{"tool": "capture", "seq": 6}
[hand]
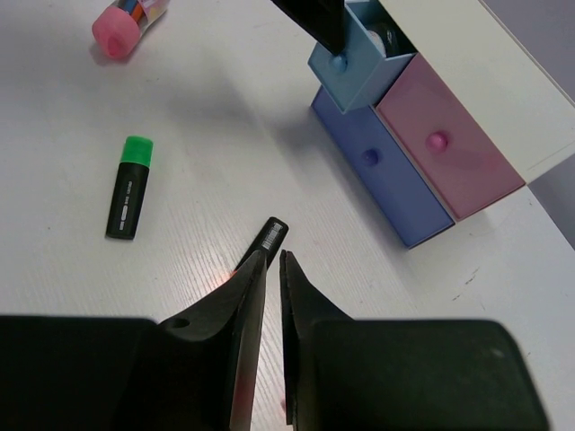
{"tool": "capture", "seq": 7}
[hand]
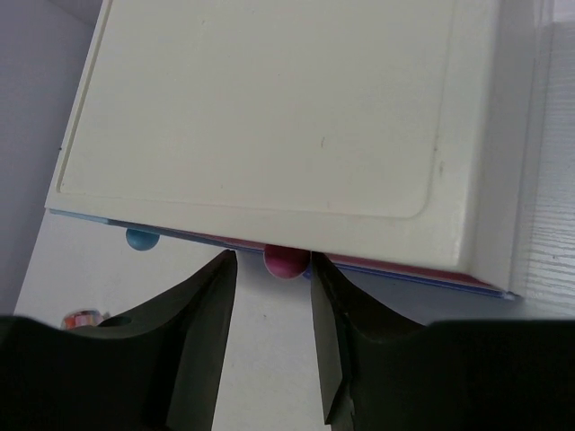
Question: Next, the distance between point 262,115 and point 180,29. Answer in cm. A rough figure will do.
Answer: roughly 8 centimetres

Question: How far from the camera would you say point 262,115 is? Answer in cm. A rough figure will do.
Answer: roughly 11 centimetres

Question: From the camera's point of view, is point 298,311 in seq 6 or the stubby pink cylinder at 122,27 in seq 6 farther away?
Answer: the stubby pink cylinder at 122,27 in seq 6

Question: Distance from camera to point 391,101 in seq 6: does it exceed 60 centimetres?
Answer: no

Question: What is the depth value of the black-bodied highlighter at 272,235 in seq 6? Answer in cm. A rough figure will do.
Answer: roughly 35 centimetres

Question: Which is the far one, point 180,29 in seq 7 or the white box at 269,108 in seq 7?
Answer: point 180,29 in seq 7

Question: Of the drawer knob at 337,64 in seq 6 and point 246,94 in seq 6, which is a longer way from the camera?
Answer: point 246,94 in seq 6

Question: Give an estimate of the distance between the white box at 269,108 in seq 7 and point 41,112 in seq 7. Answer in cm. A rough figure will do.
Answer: roughly 76 centimetres

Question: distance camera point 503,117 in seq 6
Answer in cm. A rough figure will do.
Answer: roughly 32 centimetres

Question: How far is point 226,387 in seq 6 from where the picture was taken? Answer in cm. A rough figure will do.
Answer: roughly 7 centimetres

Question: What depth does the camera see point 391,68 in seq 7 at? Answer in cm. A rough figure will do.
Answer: roughly 9 centimetres

